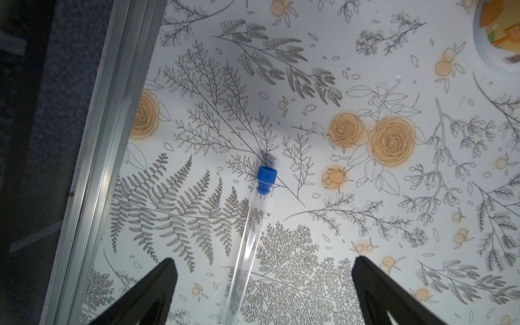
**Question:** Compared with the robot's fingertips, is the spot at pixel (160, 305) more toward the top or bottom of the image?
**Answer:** bottom

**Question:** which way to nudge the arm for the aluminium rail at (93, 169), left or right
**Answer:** left

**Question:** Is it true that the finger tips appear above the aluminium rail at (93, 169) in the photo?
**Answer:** no

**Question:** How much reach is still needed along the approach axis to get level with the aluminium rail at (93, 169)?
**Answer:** ~10.9 cm

